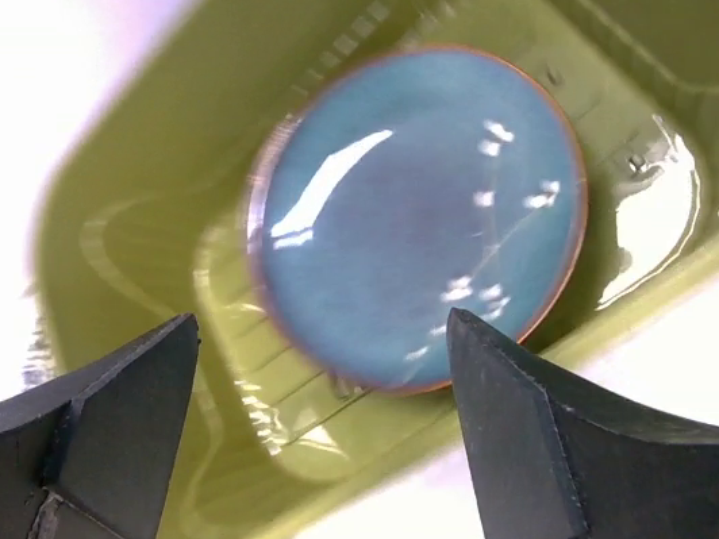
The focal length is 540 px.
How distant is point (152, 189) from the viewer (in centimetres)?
39.8

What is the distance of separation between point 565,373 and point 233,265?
37.3cm

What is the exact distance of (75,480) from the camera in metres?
0.08

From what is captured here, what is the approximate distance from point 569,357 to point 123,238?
0.34 m

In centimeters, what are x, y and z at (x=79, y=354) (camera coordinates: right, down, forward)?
(-18.3, 5.6, 34.2)

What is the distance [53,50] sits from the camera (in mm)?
434

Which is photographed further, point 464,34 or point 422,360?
point 464,34

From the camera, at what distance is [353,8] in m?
0.36

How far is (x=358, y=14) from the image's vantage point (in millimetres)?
364

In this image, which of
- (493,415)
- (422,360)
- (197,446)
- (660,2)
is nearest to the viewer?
(493,415)

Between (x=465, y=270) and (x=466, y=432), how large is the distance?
0.592ft

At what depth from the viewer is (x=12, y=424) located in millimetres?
73

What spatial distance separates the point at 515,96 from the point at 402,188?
83mm

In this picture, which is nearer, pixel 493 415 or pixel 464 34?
pixel 493 415

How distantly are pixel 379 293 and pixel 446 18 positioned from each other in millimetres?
207

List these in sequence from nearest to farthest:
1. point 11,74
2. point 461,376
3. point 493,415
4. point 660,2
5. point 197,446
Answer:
point 493,415
point 461,376
point 660,2
point 197,446
point 11,74

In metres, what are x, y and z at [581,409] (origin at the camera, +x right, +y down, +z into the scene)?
(0.033, 0.021, 0.080)

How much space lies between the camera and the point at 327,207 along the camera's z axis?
35.1 centimetres

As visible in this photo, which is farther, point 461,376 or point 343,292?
point 343,292

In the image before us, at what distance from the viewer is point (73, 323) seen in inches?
13.90

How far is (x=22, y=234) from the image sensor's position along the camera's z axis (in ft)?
1.95

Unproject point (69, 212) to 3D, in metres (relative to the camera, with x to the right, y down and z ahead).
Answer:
(-0.203, -0.040, 0.365)

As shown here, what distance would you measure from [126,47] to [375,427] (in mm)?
389
